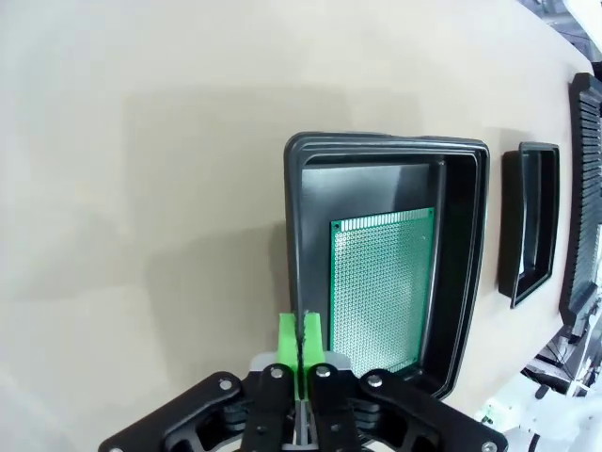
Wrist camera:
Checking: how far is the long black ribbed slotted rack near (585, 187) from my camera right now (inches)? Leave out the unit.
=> 18.0
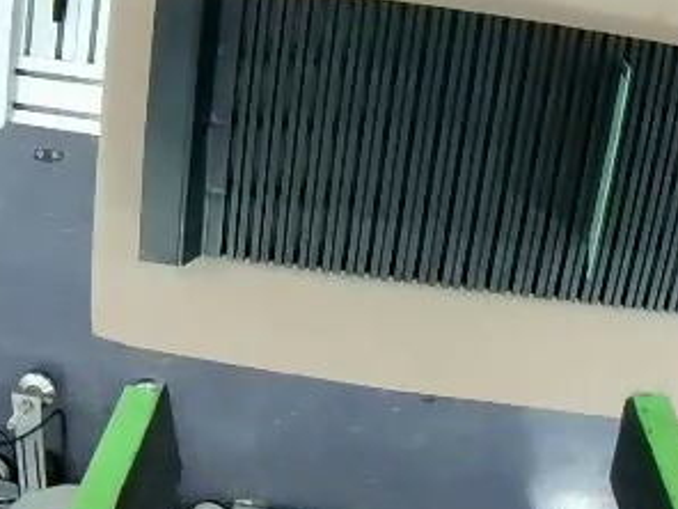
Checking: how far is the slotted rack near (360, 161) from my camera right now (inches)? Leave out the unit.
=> 20.0
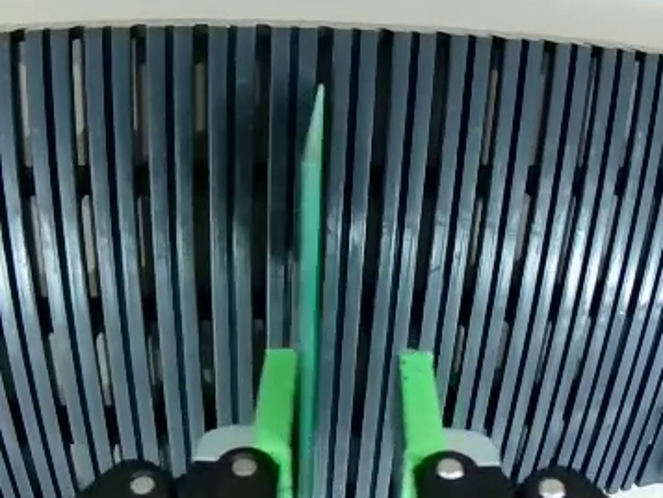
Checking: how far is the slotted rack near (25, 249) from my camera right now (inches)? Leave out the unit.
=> 6.8
